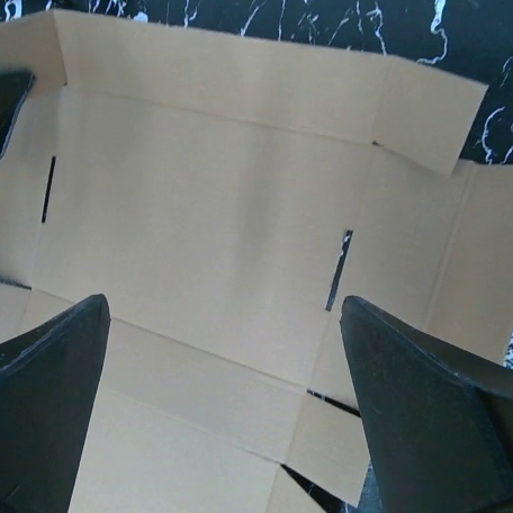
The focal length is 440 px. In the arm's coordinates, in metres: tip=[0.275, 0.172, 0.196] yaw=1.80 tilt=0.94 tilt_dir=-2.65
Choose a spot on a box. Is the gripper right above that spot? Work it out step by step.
Box: pixel (195, 176)
Spot straight below the gripper: (309, 279)
Offset right in the image ≈ -0.087 m
Offset up in the image ≈ 0.080 m
Image right, in the arm's axes = (cos(yaw), sin(yaw)) = (cos(1.80), sin(1.80)) = (-0.227, 0.974)
Image up, in the arm's axes = (-sin(yaw), cos(yaw)) = (-0.974, -0.227)
Move = offset right × image right + offset up × image up = -0.087 × (-0.227, 0.974) + 0.080 × (-0.974, -0.227) = (-0.058, -0.103) m
Target = tip + move = (0.275, 0.172) + (-0.058, -0.103) = (0.217, 0.069) m
Distance to move = √((-0.058)² + (-0.103)²) = 0.118 m
Lined up (within 0.02 m)? 0.118 ≥ 0.02, so no
